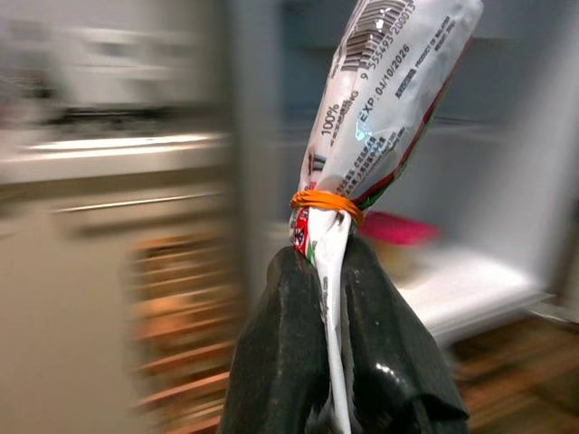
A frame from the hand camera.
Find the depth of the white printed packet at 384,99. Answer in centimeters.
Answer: About 8.6 centimeters
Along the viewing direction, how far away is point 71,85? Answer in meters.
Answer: About 0.851 meters
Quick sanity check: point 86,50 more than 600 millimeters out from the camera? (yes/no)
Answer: Yes
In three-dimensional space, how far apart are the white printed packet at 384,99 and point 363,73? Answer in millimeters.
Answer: About 8 millimeters
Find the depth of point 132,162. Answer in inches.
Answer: About 23.5 inches
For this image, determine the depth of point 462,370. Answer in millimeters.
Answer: About 418 millimeters
